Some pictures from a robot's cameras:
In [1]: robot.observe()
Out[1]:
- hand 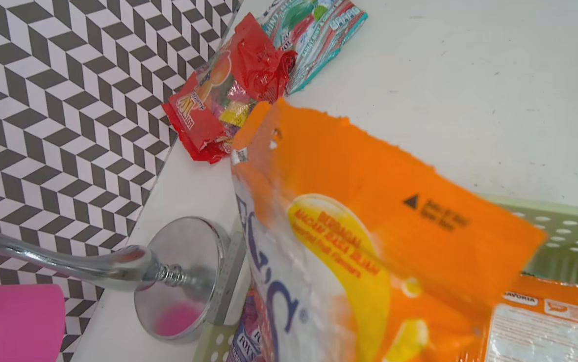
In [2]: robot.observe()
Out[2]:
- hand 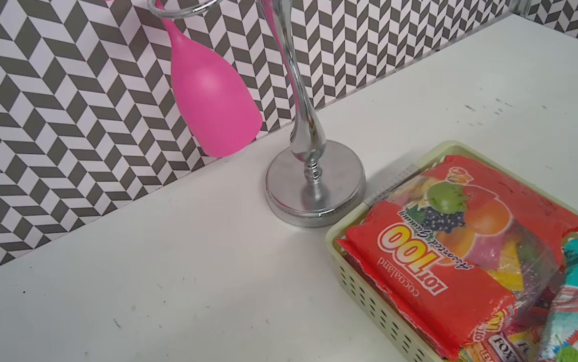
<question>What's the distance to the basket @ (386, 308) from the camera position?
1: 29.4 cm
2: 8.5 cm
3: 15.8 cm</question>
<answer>1</answer>
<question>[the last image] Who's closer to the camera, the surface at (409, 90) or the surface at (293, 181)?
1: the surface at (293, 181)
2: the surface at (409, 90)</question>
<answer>1</answer>
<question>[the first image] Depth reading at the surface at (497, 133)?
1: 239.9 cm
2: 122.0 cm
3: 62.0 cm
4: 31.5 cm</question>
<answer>4</answer>
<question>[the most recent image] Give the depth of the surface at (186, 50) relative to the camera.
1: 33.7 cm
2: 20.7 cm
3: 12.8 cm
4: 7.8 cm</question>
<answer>1</answer>
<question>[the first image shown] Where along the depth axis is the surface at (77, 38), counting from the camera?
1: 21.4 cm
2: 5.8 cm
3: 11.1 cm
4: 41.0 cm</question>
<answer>4</answer>
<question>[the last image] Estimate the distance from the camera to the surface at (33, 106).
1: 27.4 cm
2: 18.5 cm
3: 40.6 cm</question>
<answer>3</answer>
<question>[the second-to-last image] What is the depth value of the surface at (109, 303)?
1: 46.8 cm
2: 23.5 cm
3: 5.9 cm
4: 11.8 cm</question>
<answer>1</answer>
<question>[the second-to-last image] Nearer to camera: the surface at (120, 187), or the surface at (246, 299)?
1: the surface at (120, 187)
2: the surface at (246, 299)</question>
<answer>2</answer>
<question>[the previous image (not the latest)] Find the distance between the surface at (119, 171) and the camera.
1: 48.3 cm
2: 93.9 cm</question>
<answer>1</answer>
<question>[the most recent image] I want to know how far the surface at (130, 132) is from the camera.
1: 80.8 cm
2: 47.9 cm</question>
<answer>2</answer>
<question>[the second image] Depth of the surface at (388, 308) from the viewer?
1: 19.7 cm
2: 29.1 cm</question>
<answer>2</answer>
